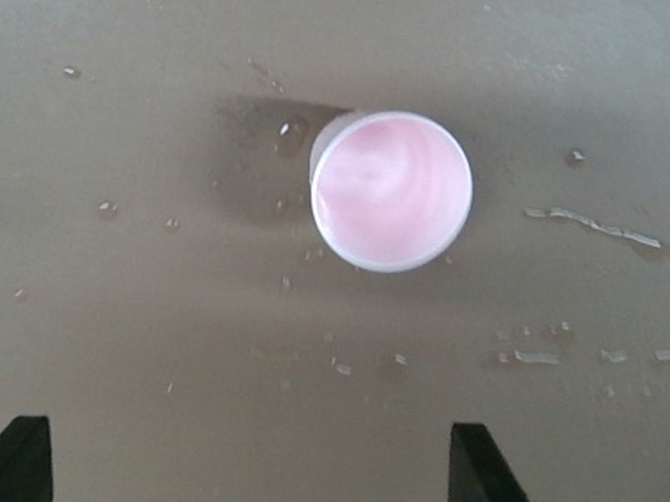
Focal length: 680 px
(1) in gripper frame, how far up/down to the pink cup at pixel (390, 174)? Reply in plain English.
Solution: For the arm to point straight at the pink cup at pixel (390, 174), its up/down shift in the gripper frame is 5.9 centimetres up.
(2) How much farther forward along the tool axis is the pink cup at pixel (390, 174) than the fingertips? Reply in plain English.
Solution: Ignoring sideways offset, the pink cup at pixel (390, 174) is ahead of the fingertips along the approach axis by 22.8 centimetres.
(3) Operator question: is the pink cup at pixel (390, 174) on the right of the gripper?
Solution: Yes.
